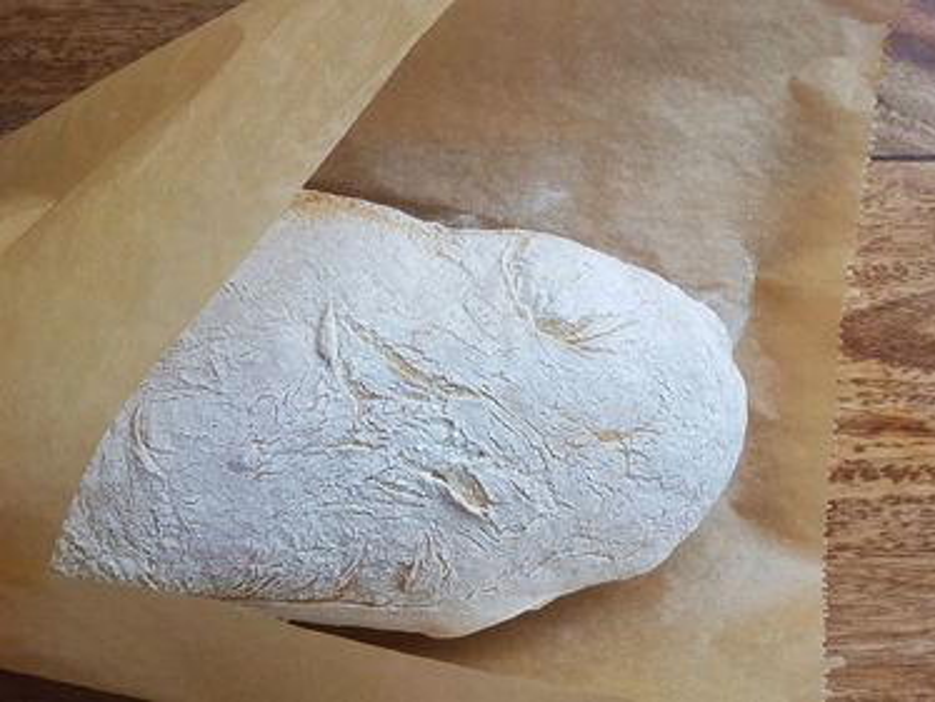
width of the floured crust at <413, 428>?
13.6 cm

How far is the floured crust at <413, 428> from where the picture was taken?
77.3 cm

